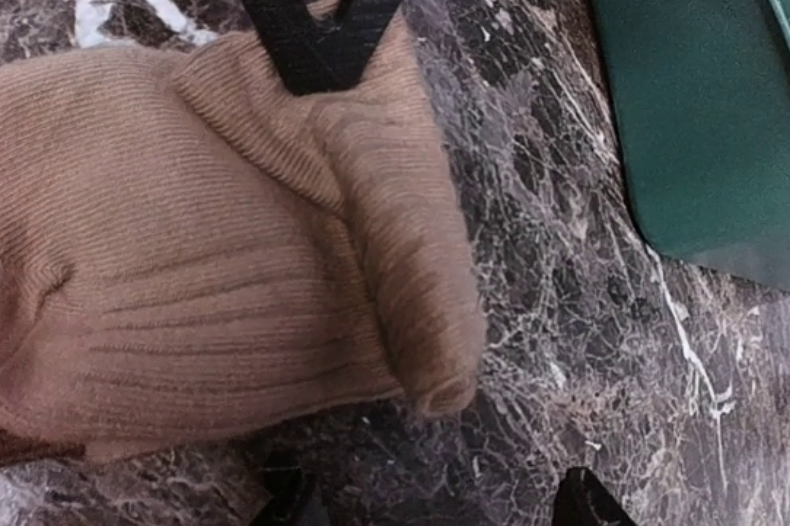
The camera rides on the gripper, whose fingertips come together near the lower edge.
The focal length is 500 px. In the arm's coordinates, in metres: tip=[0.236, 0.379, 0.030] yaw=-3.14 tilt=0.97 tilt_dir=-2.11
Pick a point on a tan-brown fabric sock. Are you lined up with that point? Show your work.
Tan-brown fabric sock: pixel (226, 254)
Where the gripper would land if it went straight down: (395, 511)
Offset right in the picture ~ -0.047 m
Offset up in the picture ~ 0.048 m
Picture right, in the arm's axes = (cos(yaw), sin(yaw)) = (cos(-3.14), sin(-3.14)) = (-1.000, -0.002)
Picture up, in the arm's axes = (-sin(yaw), cos(yaw)) = (0.002, -1.000)
Move = offset right * picture right + offset up * picture up = -0.047 * (-1.000, -0.002) + 0.048 * (0.002, -1.000) = (0.047, -0.048) m
Target = tip + move = (0.236, 0.379) + (0.047, -0.048) = (0.283, 0.331) m
Length of the move = sqrt(0.047**2 + (-0.048)**2) = 0.067 m
Lined up (within 0.02 m)? 0.067 >= 0.02, so no
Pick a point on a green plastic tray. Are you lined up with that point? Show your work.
Green plastic tray: pixel (748, 172)
Where the gripper would land if it went straight down: (395, 511)
Offset right in the picture ~ 0.093 m
Offset up in the picture ~ 0.094 m
Picture right, in the arm's axes = (cos(yaw), sin(yaw)) = (cos(-3.14), sin(-3.14)) = (-1.000, -0.002)
Picture up, in the arm's axes = (-sin(yaw), cos(yaw)) = (0.002, -1.000)
Move = offset right * picture right + offset up * picture up = 0.093 * (-1.000, -0.002) + 0.094 * (0.002, -1.000) = (-0.093, -0.094) m
Target = tip + move = (0.236, 0.379) + (-0.093, -0.094) = (0.143, 0.285) m
Length of the move = sqrt((-0.093)**2 + (-0.094)**2) = 0.132 m
Lined up (within 0.02 m)? 0.132 >= 0.02, so no
